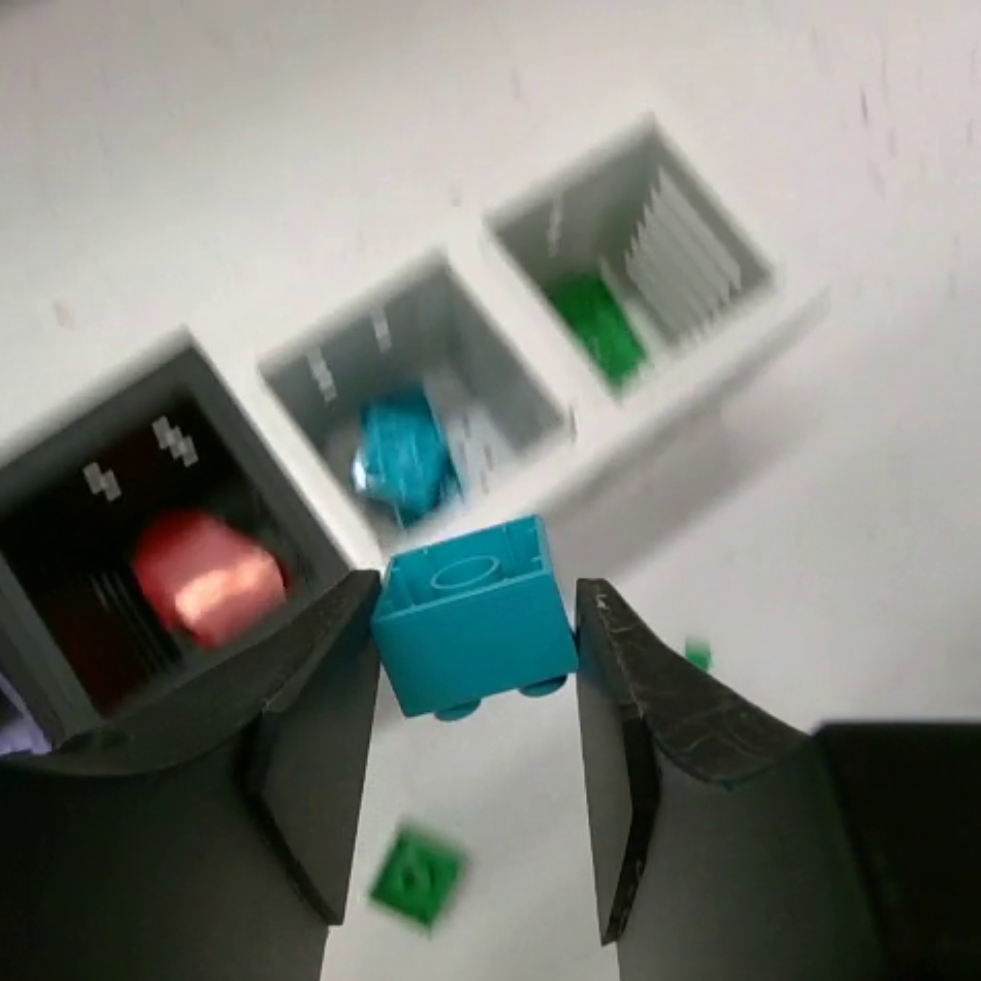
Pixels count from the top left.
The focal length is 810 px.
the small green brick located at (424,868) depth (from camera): 13.5 in
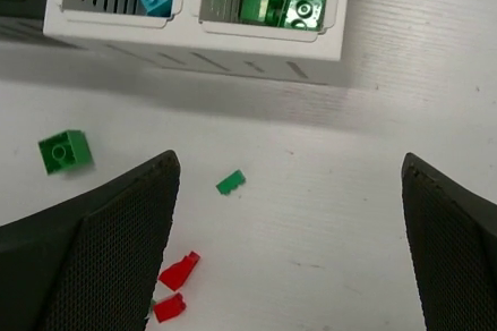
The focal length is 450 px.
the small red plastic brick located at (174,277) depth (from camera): 14.8 in
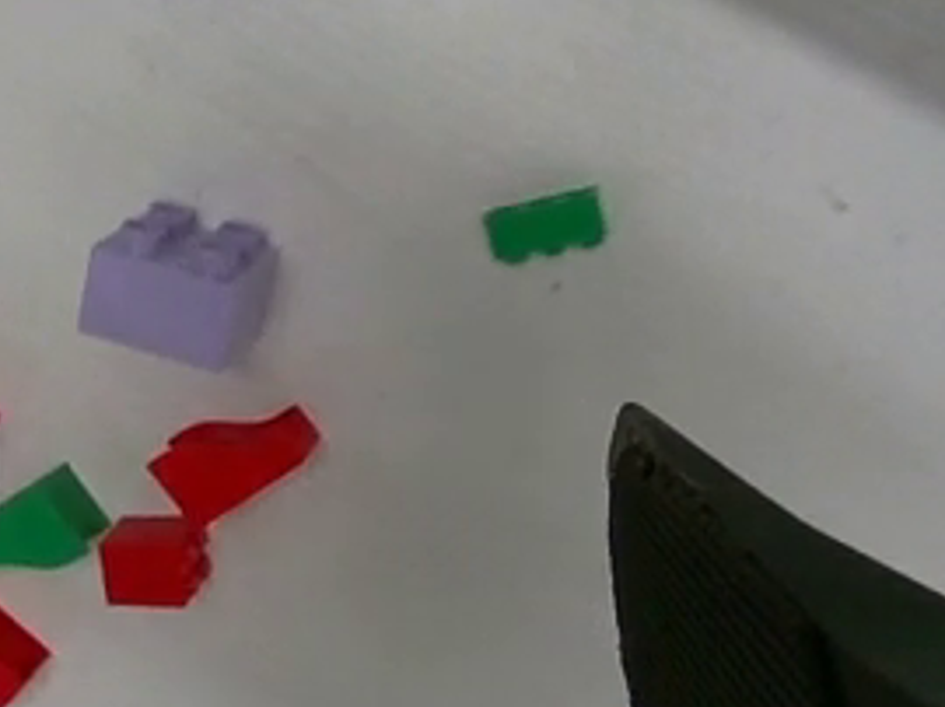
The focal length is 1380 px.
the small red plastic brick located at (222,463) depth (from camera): 11.9 in
